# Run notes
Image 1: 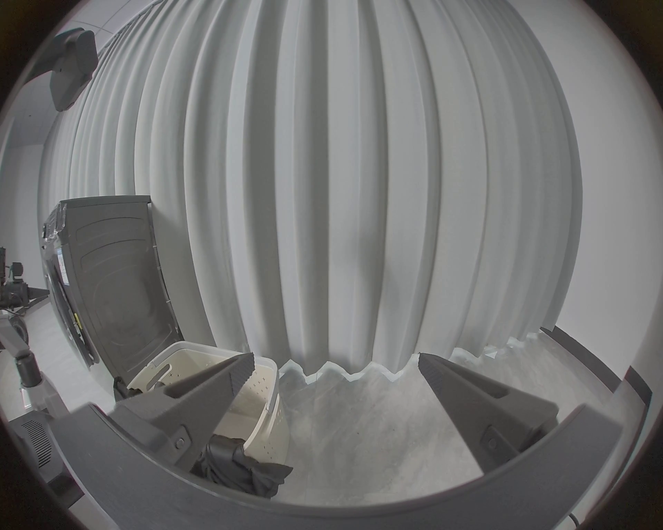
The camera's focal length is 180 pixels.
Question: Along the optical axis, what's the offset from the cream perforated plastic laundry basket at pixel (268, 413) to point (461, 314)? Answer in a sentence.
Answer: Relative to the camera, point (461, 314) is deeper than the cream perforated plastic laundry basket at pixel (268, 413) by 36.6 centimetres.

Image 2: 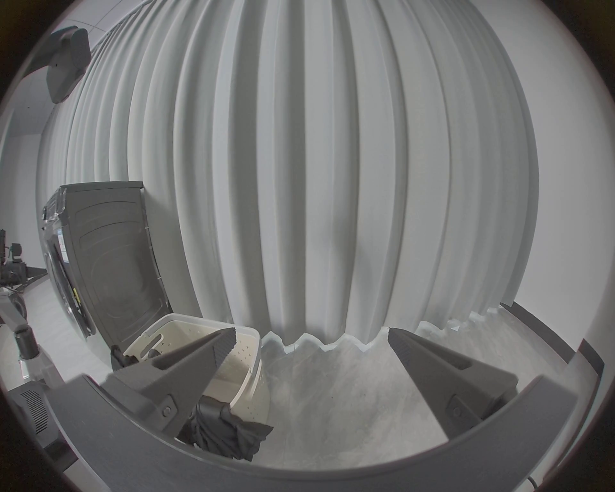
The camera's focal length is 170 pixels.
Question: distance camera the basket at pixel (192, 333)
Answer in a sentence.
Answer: In camera coordinates, the basket at pixel (192, 333) has a depth of 47.0 centimetres.

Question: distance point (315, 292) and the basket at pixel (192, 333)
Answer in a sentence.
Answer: A straight line from point (315, 292) to the basket at pixel (192, 333) would be 50.9 centimetres long.

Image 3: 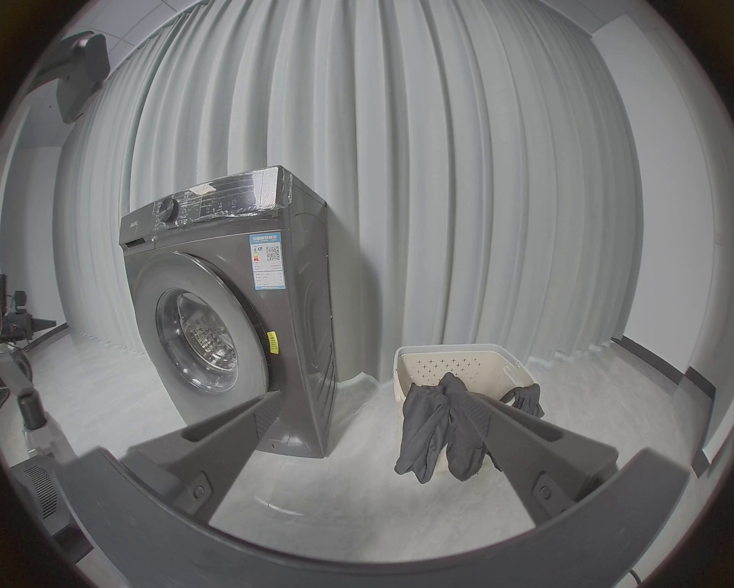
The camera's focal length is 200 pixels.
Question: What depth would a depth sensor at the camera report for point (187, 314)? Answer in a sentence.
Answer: In camera coordinates, point (187, 314) has a depth of 48.1 centimetres.

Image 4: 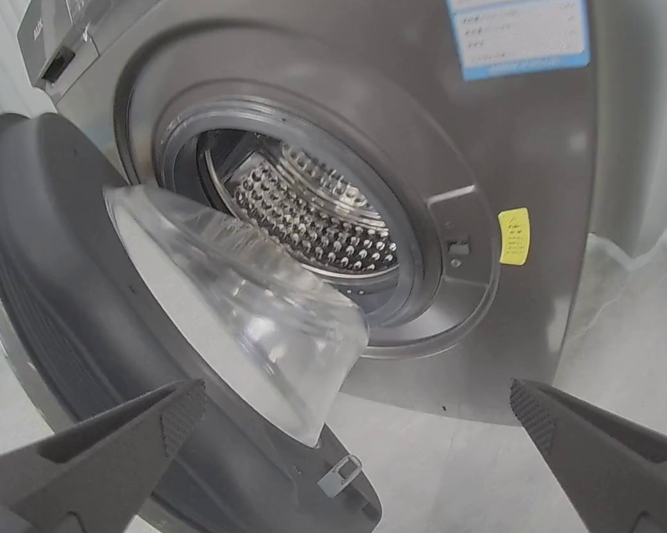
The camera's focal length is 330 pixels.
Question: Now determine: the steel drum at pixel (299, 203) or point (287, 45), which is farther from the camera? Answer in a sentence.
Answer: Between the steel drum at pixel (299, 203) and point (287, 45), the greater distance from the camera belongs to the steel drum at pixel (299, 203).

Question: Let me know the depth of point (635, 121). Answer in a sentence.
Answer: The camera is separated from point (635, 121) by 43.1 centimetres.

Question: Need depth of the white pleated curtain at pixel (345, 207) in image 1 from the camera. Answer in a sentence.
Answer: The distance from the camera to the white pleated curtain at pixel (345, 207) in image 1 comes out to 57.3 centimetres.

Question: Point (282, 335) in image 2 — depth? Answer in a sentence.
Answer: The z-distance from the camera to point (282, 335) in image 2 is 74.1 centimetres.

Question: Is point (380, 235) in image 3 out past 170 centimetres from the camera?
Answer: no

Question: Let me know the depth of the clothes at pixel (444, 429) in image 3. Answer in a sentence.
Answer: The camera sees the clothes at pixel (444, 429) in image 3 at a depth of 35.8 centimetres.

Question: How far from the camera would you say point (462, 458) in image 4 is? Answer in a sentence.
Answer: The depth of point (462, 458) in image 4 is 53.9 centimetres.

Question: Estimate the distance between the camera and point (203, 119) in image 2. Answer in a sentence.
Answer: From the lens, point (203, 119) in image 2 is about 52.1 centimetres away.

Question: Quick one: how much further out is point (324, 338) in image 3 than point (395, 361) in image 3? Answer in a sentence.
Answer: Behind point (395, 361) in image 3, at a greater camera distance, sits point (324, 338) in image 3, by 9.9 centimetres.

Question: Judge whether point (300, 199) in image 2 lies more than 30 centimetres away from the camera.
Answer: yes

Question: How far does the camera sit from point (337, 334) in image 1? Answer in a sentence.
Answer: The camera is separated from point (337, 334) in image 1 by 72.3 centimetres.

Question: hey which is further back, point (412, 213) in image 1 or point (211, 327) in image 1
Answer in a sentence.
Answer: From the camera's viewpoint, the farther of point (412, 213) in image 1 and point (211, 327) in image 1 is point (211, 327) in image 1.

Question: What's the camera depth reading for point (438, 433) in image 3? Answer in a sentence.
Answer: The distance from the camera to point (438, 433) in image 3 comes out to 35.6 centimetres.

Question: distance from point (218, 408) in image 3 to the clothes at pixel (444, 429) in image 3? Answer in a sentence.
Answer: distance from point (218, 408) in image 3 to the clothes at pixel (444, 429) in image 3 is roughly 60.5 centimetres

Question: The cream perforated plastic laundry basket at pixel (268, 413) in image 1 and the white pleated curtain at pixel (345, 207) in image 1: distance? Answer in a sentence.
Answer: In the real scene, the cream perforated plastic laundry basket at pixel (268, 413) in image 1 and the white pleated curtain at pixel (345, 207) in image 1 are separated by 59.0 centimetres, point to point.

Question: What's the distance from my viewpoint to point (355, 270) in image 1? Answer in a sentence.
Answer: Relative to the camera, point (355, 270) in image 1 sits at a depth of 60.3 centimetres.

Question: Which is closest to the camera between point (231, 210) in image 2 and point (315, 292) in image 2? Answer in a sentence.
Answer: The nearer to the camera, of point (231, 210) in image 2 and point (315, 292) in image 2, is point (231, 210) in image 2.

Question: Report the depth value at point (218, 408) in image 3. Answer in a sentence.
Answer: The camera sees point (218, 408) in image 3 at a depth of 44.1 centimetres.

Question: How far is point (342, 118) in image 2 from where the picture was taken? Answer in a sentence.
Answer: From the look of it, point (342, 118) in image 2 is 48.2 centimetres from the camera.

